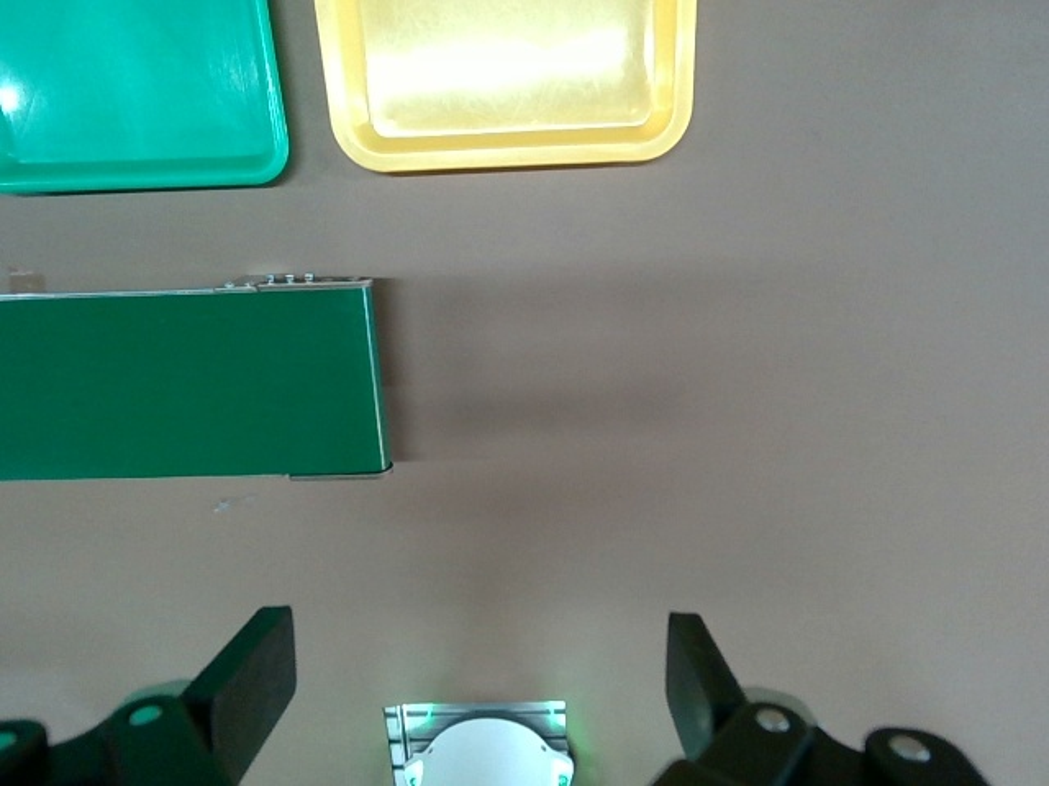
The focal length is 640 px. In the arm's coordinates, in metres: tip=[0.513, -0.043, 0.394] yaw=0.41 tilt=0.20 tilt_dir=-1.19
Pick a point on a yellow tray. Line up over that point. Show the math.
Yellow tray: pixel (438, 82)
Spot straight below the gripper: (513, 321)
Offset right in the image ≈ -0.053 m
Offset up in the image ≈ 0.186 m
Image right, in the arm's axes = (cos(yaw), sin(yaw)) = (cos(0.41), sin(0.41)) = (0.917, 0.399)
Image up, in the arm's axes = (-sin(yaw), cos(yaw)) = (-0.399, 0.917)
Move = offset right × image right + offset up × image up = -0.053 × (0.917, 0.399) + 0.186 × (-0.399, 0.917) = (-0.123, 0.149) m
Target = tip + move = (0.513, -0.043) + (-0.123, 0.149) = (0.390, 0.106) m
Length of the move = √((-0.123)² + 0.149²) = 0.193 m
Lined up already (within 0.02 m)? 0.193 ≥ 0.02, so no
